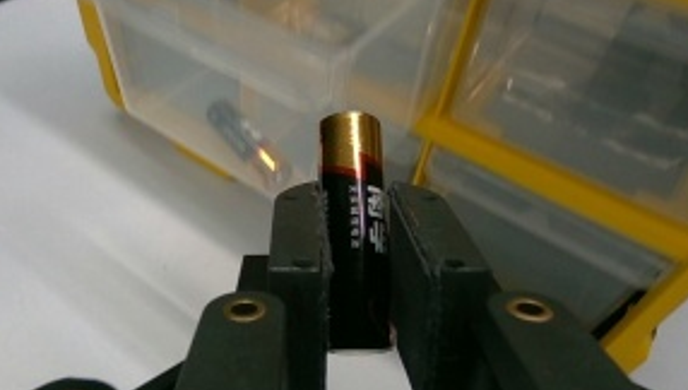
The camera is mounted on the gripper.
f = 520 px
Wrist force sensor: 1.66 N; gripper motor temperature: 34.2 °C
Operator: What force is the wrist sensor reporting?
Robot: The wrist sensor is reporting a force of 1.66 N.
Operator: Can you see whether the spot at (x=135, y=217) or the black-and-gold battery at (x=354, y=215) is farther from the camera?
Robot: spot at (x=135, y=217)
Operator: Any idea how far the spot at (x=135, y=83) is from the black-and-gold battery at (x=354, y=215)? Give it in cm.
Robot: 15.6
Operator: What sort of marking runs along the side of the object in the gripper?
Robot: pale printed lettering
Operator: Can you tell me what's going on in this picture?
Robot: A dark robotic gripper holds a black and gold battery in front of clear plastic drawers with yellow frames, and another battery can be seen through the clear plastic.
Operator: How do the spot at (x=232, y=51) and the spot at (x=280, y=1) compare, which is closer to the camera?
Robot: spot at (x=232, y=51)
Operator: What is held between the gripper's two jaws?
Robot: a battery
